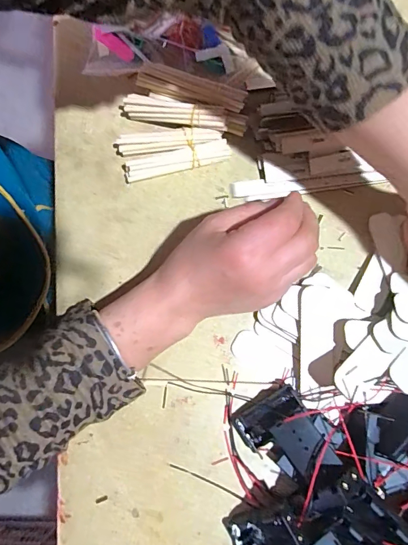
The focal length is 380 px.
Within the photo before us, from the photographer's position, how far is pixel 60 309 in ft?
1.175

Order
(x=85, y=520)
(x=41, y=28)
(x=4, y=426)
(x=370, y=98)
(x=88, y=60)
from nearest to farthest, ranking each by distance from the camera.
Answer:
(x=370, y=98), (x=4, y=426), (x=85, y=520), (x=88, y=60), (x=41, y=28)

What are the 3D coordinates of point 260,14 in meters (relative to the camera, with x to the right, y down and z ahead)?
(0.033, -0.152, 0.225)

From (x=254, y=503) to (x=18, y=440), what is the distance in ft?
0.644

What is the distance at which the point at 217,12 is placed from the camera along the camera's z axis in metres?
0.234

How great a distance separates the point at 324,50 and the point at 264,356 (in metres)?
0.242

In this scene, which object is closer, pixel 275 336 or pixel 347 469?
pixel 347 469

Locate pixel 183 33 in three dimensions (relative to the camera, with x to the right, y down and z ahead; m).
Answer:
(-0.020, -0.240, 0.385)

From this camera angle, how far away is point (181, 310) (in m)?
0.306

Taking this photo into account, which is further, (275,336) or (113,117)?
(113,117)

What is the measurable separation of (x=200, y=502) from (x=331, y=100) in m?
0.328

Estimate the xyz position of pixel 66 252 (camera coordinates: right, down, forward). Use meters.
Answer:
(-0.132, -0.019, 0.368)

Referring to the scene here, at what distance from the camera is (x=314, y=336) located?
341 millimetres

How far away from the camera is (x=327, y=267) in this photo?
0.367m

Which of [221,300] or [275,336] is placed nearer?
[221,300]

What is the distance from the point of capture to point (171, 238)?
372mm

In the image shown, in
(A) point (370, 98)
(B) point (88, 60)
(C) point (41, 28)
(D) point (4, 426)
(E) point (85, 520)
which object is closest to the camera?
(A) point (370, 98)

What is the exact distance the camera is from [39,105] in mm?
1240

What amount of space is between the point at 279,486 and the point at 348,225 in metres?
0.249

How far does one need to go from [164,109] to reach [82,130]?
89 millimetres

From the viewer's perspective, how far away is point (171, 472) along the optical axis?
332mm

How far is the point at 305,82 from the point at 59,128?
10.14 inches

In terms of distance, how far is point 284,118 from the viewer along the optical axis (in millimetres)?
360
